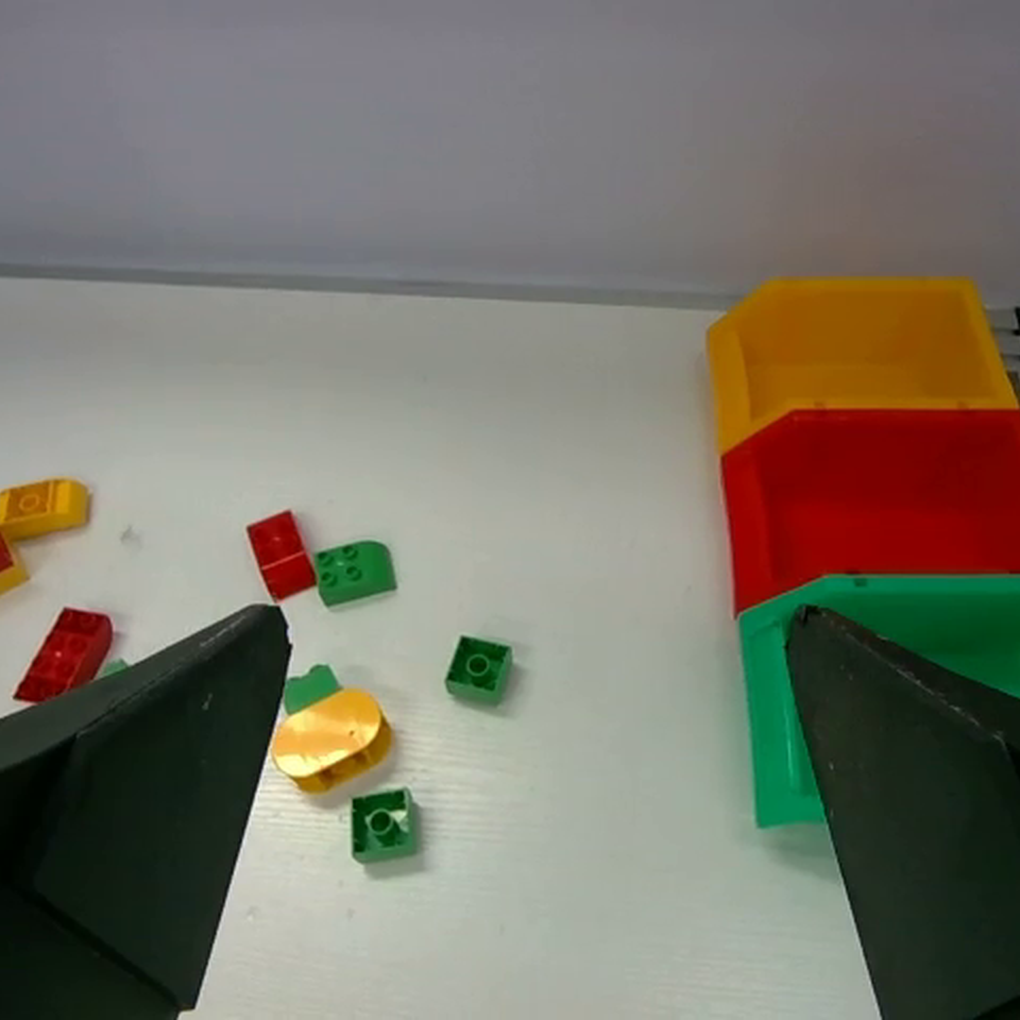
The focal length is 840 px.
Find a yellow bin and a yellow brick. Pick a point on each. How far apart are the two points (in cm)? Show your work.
Yellow bin: at (906, 345), depth ~ 61.5 cm
Yellow brick: at (52, 504), depth ~ 57.4 cm
Difference in the image plane ~ 61.9 cm
Depth difference = 61.5 - 57.4 = 4.1 cm
Straight-line distance = sqrt(difference in the image plane**2 + depth difference**2) = sqrt(61.9**2 + 4.1**2) = 62.0 cm
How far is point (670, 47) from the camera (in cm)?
54.6
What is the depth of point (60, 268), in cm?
76.7
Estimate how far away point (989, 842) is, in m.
0.082
